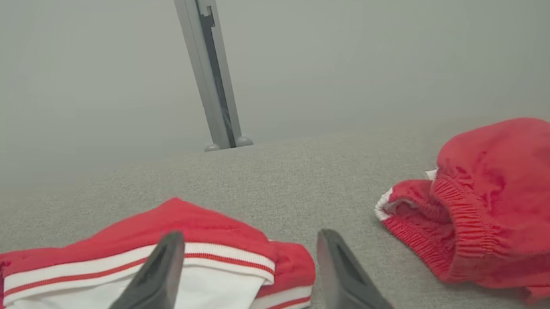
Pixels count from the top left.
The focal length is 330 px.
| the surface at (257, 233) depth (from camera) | 198 millimetres. |
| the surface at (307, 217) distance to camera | 277 millimetres. |
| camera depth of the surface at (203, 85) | 693 millimetres. |
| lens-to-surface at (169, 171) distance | 393 millimetres. |
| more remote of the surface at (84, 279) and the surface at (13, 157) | The surface at (13, 157). |
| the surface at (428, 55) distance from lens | 699 millimetres. |
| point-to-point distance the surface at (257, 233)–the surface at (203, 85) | 547 millimetres. |
